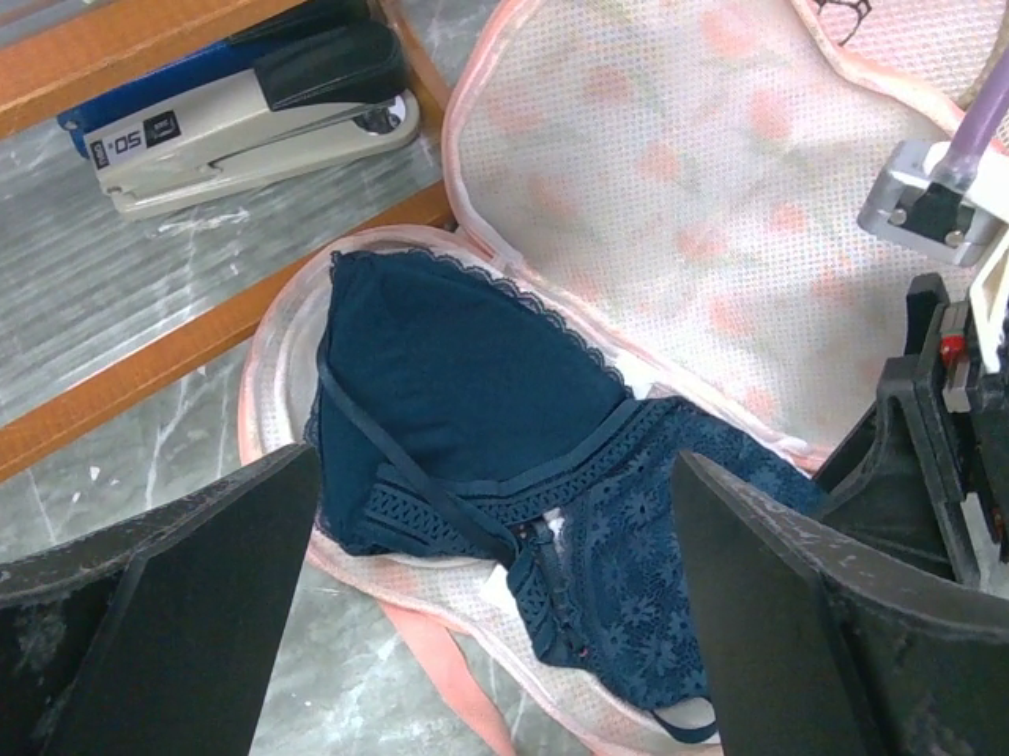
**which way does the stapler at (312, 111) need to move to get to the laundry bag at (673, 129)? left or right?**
right

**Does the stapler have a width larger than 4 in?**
no

